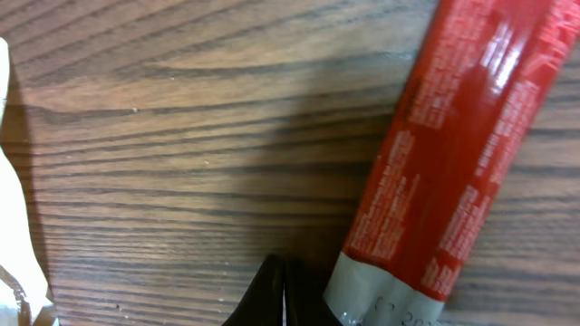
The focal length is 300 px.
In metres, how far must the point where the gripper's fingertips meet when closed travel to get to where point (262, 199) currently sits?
0.024

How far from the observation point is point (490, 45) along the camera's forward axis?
0.213 ft

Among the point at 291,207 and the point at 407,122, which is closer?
the point at 407,122

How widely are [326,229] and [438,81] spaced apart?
0.170 feet

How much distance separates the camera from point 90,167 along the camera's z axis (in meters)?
0.114

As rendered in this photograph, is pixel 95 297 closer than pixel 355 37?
No

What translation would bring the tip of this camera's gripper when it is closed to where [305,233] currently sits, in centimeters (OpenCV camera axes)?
(0.6, -1.2, -0.1)

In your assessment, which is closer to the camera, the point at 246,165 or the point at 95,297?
the point at 246,165

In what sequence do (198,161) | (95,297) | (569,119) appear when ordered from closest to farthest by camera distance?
(569,119)
(198,161)
(95,297)

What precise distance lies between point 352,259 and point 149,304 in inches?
3.37

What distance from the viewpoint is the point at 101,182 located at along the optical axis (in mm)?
113

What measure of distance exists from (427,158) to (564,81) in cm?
3.8

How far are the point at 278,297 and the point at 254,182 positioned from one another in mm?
38

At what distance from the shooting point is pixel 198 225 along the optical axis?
10.4 cm

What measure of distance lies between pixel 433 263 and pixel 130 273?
0.109 metres

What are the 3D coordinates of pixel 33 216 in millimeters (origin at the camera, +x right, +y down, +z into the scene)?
(-110, 24, 126)

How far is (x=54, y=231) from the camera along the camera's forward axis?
0.124m

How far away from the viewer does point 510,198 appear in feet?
0.253

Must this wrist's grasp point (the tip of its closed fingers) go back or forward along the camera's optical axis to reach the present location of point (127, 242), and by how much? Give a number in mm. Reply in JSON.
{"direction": "forward", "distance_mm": 20}

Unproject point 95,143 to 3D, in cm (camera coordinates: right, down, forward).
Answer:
(-7.3, -0.7, 11.1)

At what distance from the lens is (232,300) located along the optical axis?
10.5 cm

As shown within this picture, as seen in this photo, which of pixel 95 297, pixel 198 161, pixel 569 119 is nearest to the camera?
pixel 569 119

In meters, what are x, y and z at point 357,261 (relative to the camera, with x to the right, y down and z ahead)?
(0.019, 0.028, 0.081)

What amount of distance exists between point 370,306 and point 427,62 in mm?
66

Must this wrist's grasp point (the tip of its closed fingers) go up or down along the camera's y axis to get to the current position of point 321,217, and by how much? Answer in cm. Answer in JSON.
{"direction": "up", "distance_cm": 1.7}

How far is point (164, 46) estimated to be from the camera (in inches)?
3.84

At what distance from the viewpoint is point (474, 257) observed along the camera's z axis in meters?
0.082
